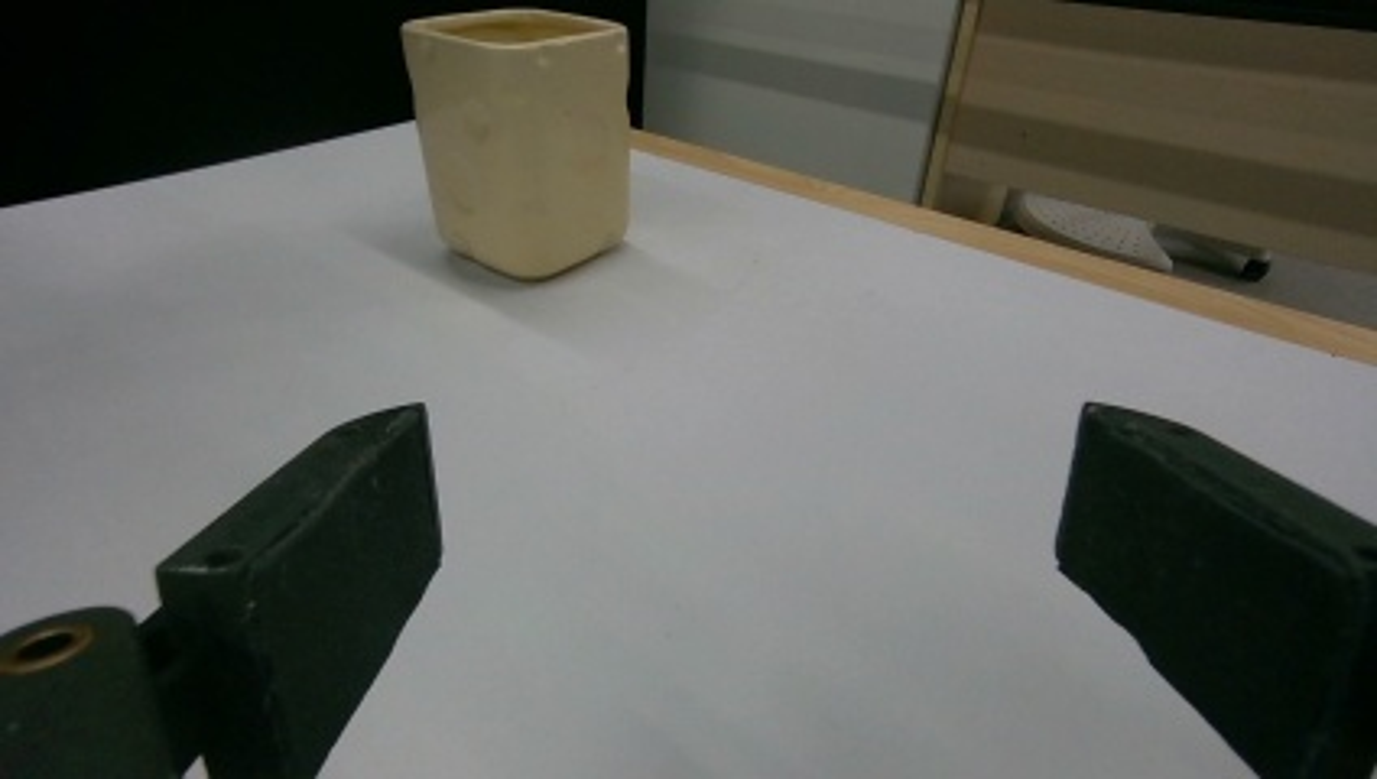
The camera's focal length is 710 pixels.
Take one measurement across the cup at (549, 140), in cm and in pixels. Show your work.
True size ~ 9.6 cm
Edges: (425, 152), (628, 134)
Apparent size = sqrt((628 - 425)**2 + (152 - 134)**2) = 204 px
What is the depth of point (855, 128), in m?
1.47
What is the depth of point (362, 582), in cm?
7.5
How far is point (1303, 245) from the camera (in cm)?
115.0
